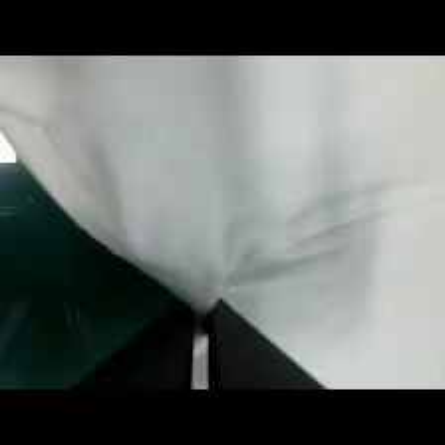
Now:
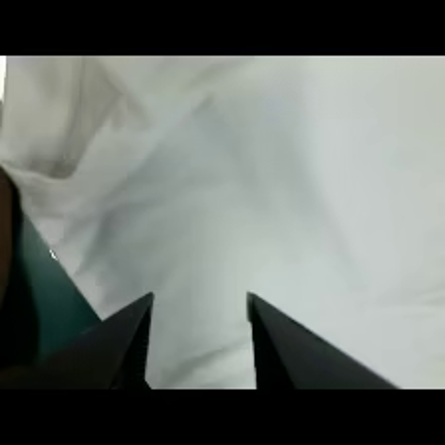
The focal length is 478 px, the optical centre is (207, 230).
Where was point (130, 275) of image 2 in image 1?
out of view
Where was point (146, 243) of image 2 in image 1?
out of view
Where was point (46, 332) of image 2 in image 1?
out of view
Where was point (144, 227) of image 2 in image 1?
out of view
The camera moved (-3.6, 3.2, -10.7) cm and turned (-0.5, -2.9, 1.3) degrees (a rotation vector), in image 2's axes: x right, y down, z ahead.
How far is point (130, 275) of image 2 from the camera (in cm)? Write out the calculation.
In image 1: out of view, so can't triangulate
Depth ≈ 27.0 cm
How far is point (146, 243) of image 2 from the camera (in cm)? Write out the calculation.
In image 1: out of view, so can't triangulate
Depth ≈ 26.5 cm
